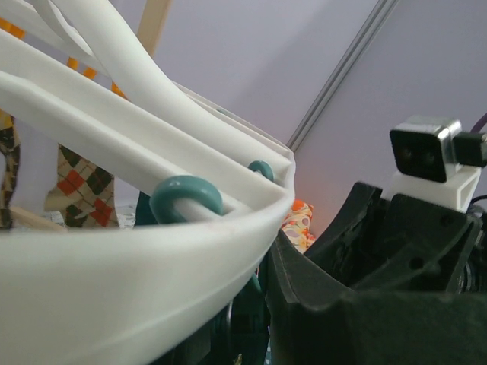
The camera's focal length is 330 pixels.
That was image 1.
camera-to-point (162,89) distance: 147 millimetres.
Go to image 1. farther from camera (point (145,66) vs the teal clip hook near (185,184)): Point (145,66).
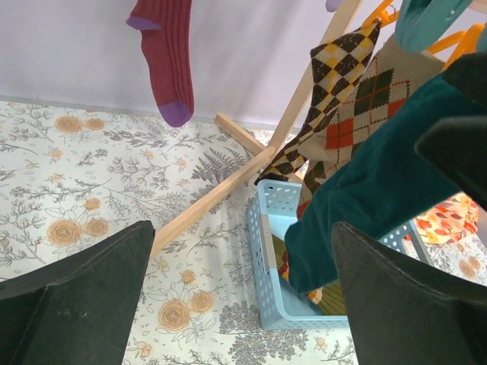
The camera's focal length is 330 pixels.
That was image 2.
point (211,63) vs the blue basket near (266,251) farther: Point (211,63).
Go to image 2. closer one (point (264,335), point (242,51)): Point (264,335).
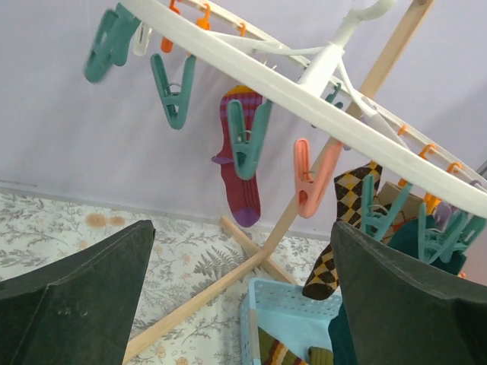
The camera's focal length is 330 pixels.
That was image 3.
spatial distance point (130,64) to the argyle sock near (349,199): 418 millimetres.
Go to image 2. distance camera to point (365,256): 108 millimetres.
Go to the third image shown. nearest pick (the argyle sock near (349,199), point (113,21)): Point (113,21).
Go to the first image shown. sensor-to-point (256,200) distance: 121 millimetres.
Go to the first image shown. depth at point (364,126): 857 millimetres.
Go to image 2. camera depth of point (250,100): 679 millimetres.
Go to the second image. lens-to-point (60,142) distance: 515 millimetres.
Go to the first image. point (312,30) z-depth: 729 millimetres.
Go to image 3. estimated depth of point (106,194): 694 millimetres.
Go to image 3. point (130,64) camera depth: 542 millimetres.
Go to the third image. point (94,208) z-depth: 674 millimetres.
